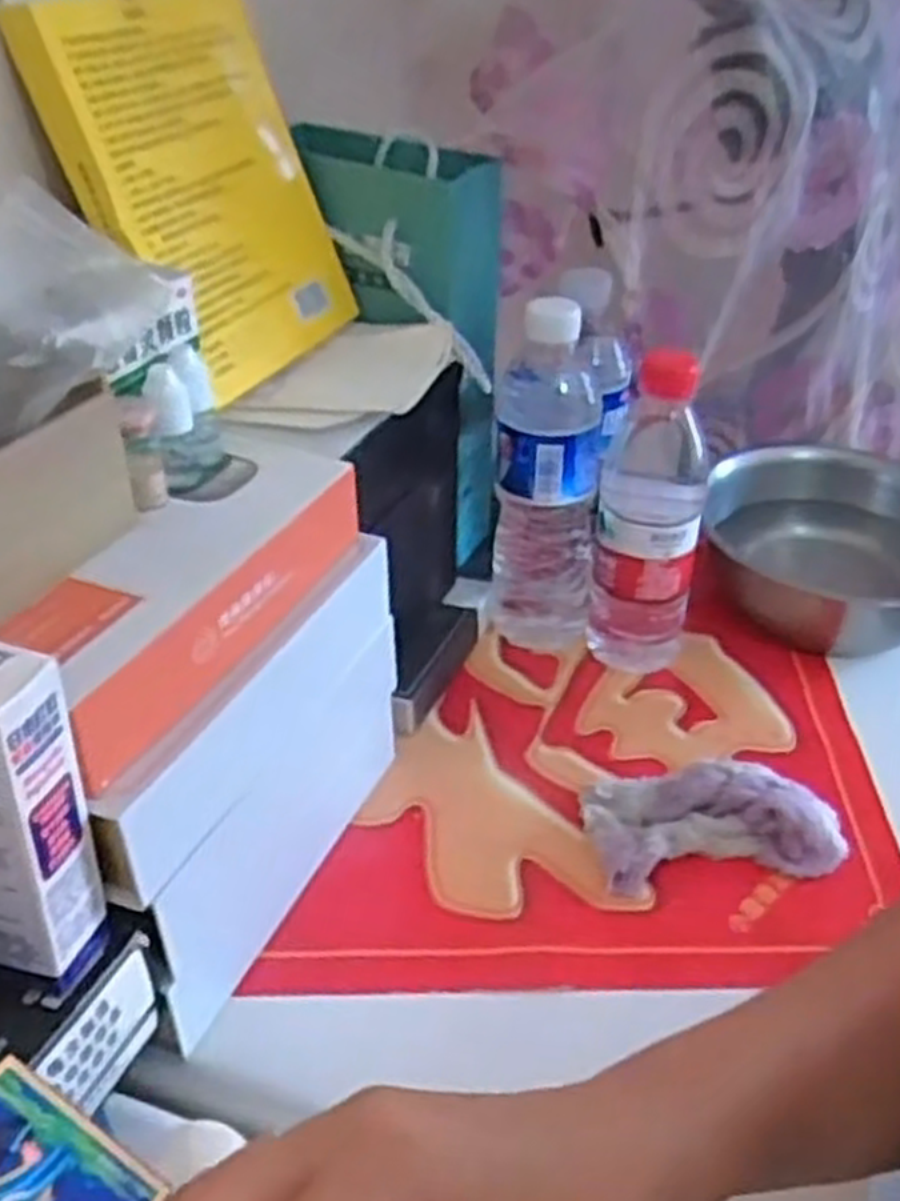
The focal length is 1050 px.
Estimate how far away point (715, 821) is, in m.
0.559
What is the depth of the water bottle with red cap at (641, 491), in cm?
65.6
